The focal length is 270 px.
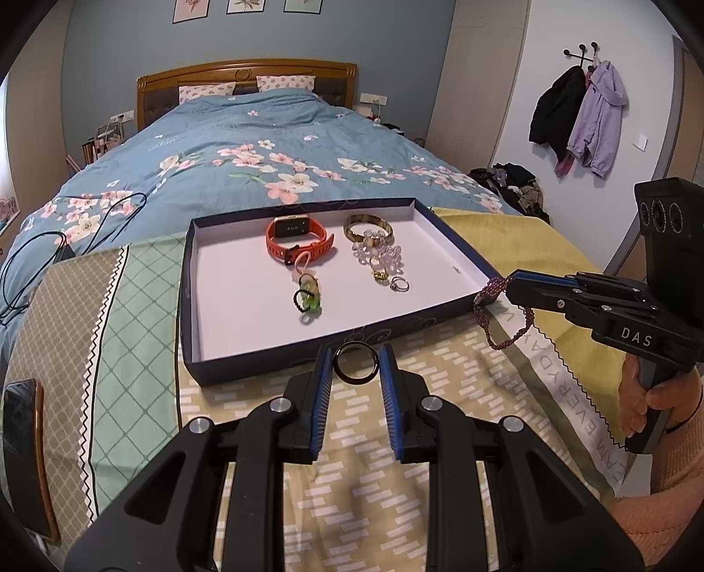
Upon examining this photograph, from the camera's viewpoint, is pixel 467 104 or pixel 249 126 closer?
pixel 249 126

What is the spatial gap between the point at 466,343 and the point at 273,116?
1.623 m

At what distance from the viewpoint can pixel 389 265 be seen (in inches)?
11.43

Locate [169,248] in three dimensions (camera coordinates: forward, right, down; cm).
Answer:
(26.2, -21.6, -4.2)

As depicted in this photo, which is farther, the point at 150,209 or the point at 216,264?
the point at 150,209

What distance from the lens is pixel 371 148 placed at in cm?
101.0

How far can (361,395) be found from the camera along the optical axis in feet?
0.593

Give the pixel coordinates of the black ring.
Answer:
(355, 363)

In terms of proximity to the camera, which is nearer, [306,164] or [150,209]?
[150,209]

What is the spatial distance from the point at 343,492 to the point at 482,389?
0.446 ft

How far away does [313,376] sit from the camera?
0.098 m

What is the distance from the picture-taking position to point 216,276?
0.242 metres

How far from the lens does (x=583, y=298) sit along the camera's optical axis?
0.118 m

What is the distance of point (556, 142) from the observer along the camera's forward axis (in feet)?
3.527

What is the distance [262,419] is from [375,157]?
3.314 feet

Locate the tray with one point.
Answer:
[194,326]

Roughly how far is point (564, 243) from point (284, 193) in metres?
0.601

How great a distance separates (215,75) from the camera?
138.1 cm

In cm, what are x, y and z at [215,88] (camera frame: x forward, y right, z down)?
(137.6, -99.9, -140.8)
